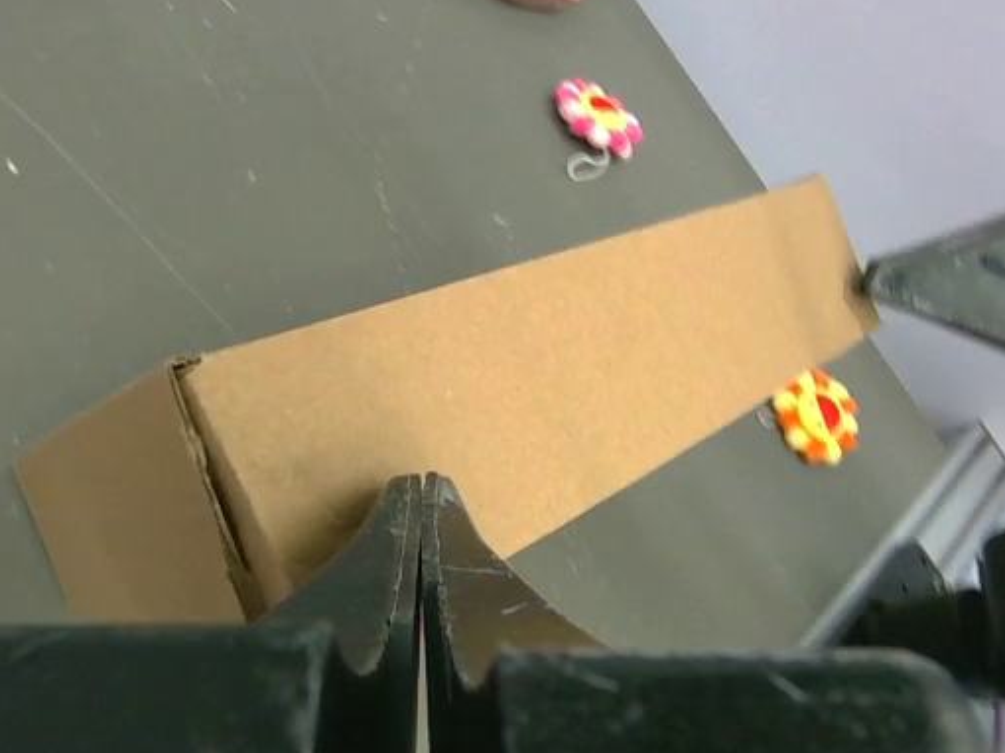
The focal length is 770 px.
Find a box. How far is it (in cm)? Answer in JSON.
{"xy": [544, 379], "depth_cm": 18.0}
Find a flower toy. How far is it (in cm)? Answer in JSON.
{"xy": [814, 412], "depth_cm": 53.2}
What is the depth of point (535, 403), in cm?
17.6
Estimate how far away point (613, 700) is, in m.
0.032
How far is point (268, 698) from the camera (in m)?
0.033
